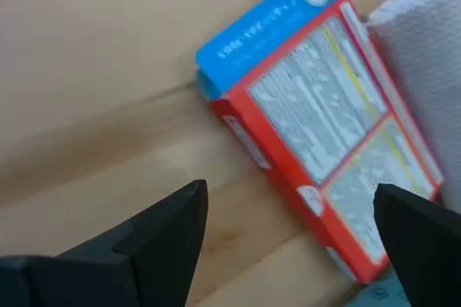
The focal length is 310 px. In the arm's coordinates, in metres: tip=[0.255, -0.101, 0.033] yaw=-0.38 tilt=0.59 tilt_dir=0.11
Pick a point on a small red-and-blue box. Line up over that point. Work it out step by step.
Small red-and-blue box: at (322, 147)
Where the gripper would land: (247, 176)
Error right in the picture ≈ 0.025 m
Error up in the picture ≈ 0.014 m
Picture right, in the arm's axes = (cos(yaw), sin(yaw)) = (cos(-0.38), sin(-0.38)) = (0.929, -0.371)
Picture up, in the arm's axes = (-sin(yaw), cos(yaw)) = (0.371, 0.929)
Move = error right × picture right + error up × picture up = 0.025 × (0.929, -0.371) + 0.014 × (0.371, 0.929) = (0.028, 0.004) m
New position = tip + move = (0.255, -0.101) + (0.028, 0.004) = (0.283, -0.097) m
Length of the move = √(0.028² + 0.004²) = 0.028 m
Lined up before the move (within 0.02 m)? 0.028 ≥ 0.02, so no
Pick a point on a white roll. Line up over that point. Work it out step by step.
White roll: at (458, 90)
Where the gripper would land: (247, 176)
Error right in the picture ≈ 0.088 m
Error up in the picture ≈ 0.039 m
Picture right, in the arm's axes = (cos(yaw), sin(yaw)) = (cos(-0.38), sin(-0.38)) = (0.929, -0.371)
Picture up, in the arm's axes = (-sin(yaw), cos(yaw)) = (0.371, 0.929)
Move = error right × picture right + error up × picture up = 0.088 × (0.929, -0.371) + 0.039 × (0.371, 0.929) = (0.096, 0.004) m
New position = tip + move = (0.255, -0.101) + (0.096, 0.004) = (0.351, -0.097) m
Length of the move = √(0.096² + 0.004²) = 0.096 m
Lined up before the move (within 0.02 m)? 0.096 ≥ 0.02, so no
